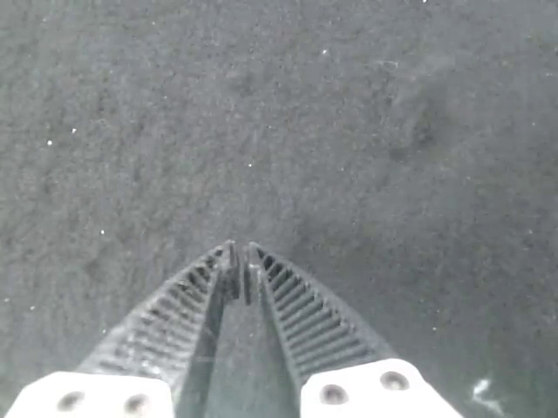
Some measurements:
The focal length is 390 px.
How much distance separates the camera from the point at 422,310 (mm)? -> About 147 millimetres
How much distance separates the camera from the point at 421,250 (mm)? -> About 151 millimetres
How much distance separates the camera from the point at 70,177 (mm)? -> About 163 millimetres
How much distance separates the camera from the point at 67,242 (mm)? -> About 158 millimetres
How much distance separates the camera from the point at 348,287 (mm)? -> About 150 millimetres
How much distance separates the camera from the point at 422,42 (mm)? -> About 165 millimetres
